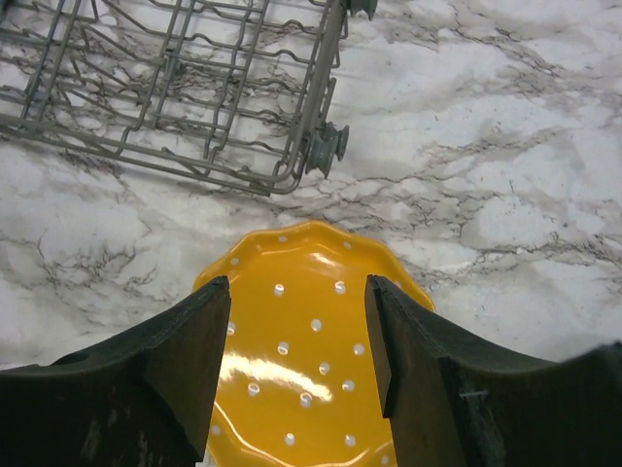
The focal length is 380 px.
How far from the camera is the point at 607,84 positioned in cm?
33.6

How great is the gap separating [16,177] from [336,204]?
31.0 cm

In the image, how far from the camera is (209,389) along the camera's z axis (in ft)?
0.387

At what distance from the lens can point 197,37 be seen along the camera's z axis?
360mm

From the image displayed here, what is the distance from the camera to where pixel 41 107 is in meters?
0.363

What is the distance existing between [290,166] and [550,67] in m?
0.272

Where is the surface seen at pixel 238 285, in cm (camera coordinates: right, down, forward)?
(-5.8, 3.8, 29.6)

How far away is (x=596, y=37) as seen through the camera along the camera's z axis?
34.0 cm

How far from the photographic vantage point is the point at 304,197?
344 mm

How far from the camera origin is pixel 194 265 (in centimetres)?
34.4

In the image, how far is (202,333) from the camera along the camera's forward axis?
0.112m

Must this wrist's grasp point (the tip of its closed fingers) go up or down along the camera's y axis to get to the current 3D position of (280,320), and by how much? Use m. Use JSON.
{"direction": "down", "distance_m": 0.044}

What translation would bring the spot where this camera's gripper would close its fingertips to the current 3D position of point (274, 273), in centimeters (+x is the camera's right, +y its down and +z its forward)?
(-2.4, 0.9, 14.4)

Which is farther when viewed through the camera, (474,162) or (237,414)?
(474,162)

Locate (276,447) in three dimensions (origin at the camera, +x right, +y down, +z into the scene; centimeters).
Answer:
(-2.8, 15.6, 28.0)

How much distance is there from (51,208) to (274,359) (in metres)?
0.260

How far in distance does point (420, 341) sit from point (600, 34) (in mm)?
404

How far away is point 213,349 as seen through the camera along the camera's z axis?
0.123 m

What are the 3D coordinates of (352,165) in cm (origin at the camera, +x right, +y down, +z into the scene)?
(3.4, -6.3, 34.4)

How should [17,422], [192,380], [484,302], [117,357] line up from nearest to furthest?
1. [17,422]
2. [117,357]
3. [192,380]
4. [484,302]

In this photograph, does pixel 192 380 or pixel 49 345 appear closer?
pixel 192 380

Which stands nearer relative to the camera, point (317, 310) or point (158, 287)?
point (317, 310)

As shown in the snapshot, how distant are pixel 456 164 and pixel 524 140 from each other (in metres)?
0.064

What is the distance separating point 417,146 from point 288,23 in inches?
6.37

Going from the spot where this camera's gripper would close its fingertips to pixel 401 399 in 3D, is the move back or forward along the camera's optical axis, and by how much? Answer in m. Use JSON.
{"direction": "back", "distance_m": 0.052}

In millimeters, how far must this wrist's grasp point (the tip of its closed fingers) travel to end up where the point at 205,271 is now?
157

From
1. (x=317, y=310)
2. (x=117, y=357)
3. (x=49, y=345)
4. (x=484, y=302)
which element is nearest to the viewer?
(x=117, y=357)
